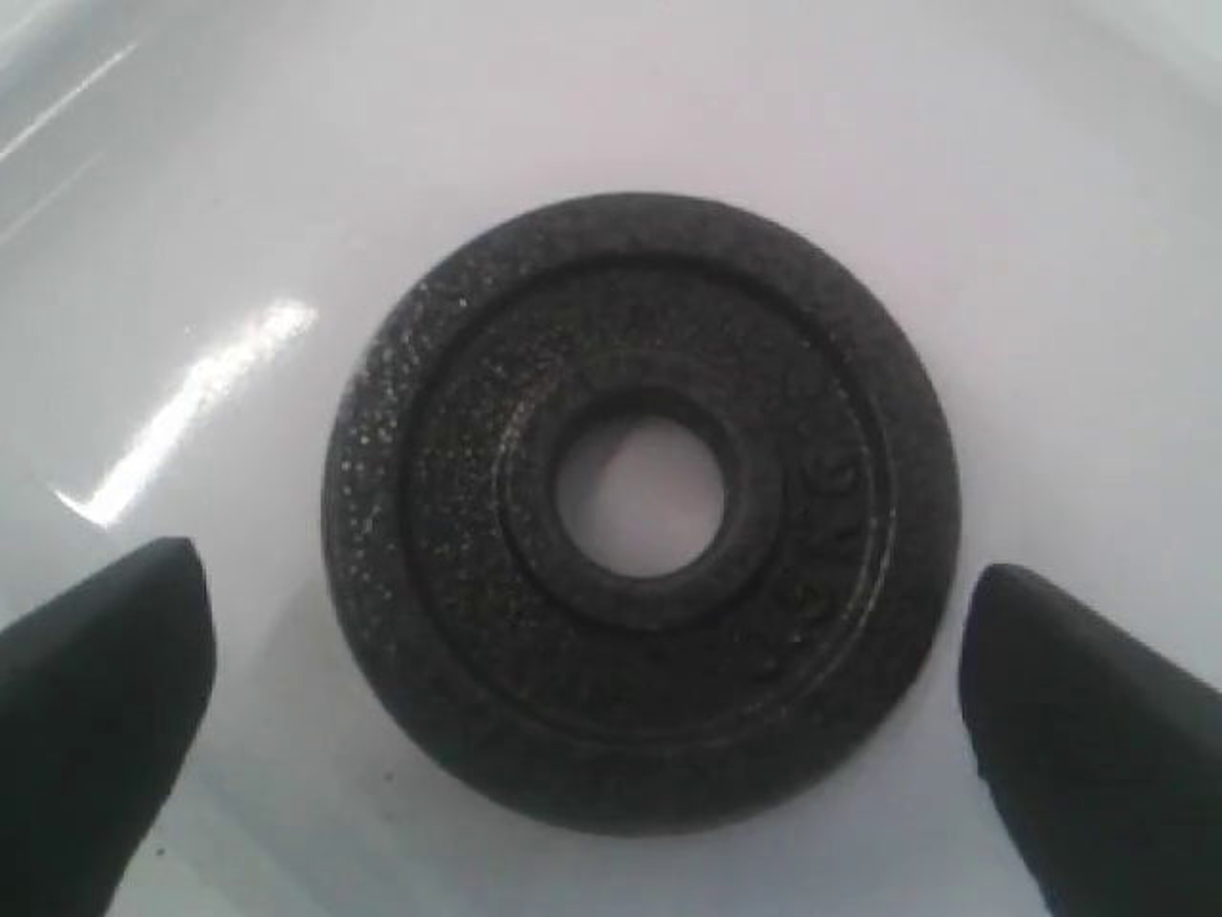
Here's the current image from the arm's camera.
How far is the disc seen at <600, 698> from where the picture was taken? 5 in
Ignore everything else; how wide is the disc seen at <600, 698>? 4 in
